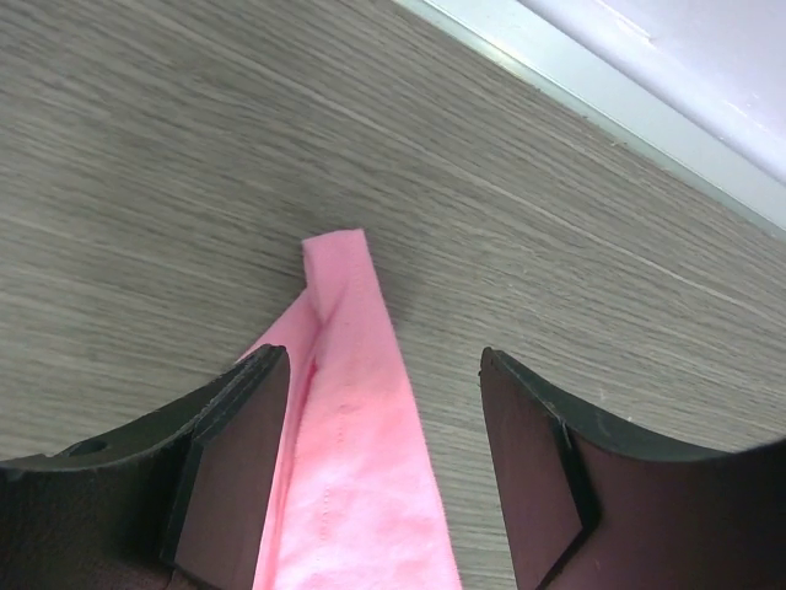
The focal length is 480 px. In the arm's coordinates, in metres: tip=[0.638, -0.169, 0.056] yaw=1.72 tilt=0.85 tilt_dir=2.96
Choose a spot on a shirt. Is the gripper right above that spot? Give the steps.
Shirt: pixel (357, 370)
Where the gripper would land: (362, 344)
Gap right in the image ~ -0.001 m
Gap up in the image ~ -0.009 m
Image right, in the arm's axes = (cos(yaw), sin(yaw)) = (cos(1.72), sin(1.72)) = (-0.149, 0.989)
Image up, in the arm's axes = (-sin(yaw), cos(yaw)) = (-0.989, -0.149)
Move = gap right * image right + gap up * image up = -0.001 * (-0.149, 0.989) + (-0.009) * (-0.989, -0.149) = (0.009, 0.000) m
New position = tip + move = (0.638, -0.169) + (0.009, 0.000) = (0.647, -0.169) m
Length of the move = sqrt(0.009**2 + 0.000**2) = 0.009 m
Lined up (within 0.02 m)? 0.009 < 0.02, so yes
